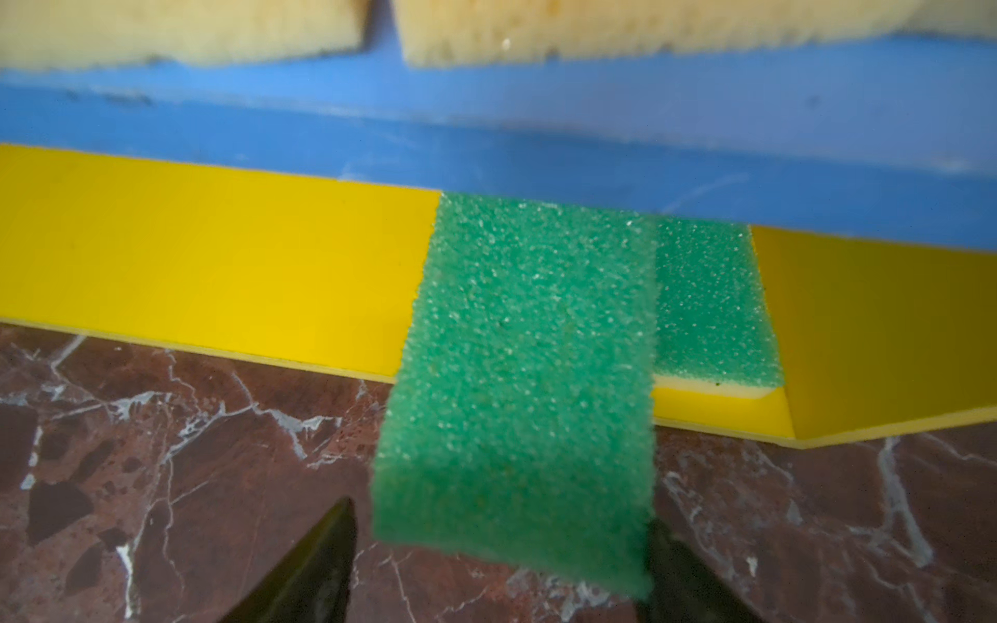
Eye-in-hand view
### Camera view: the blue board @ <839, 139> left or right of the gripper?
right

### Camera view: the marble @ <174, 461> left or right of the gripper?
left

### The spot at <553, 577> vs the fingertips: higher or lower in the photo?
lower

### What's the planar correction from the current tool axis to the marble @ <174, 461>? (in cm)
14.8 centimetres to the left; 4.4 centimetres down

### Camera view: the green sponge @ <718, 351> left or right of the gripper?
right

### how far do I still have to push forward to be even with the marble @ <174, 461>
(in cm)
~5.5 centimetres

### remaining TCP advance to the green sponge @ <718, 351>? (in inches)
~2.7 inches

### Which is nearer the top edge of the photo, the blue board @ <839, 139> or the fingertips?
the blue board @ <839, 139>

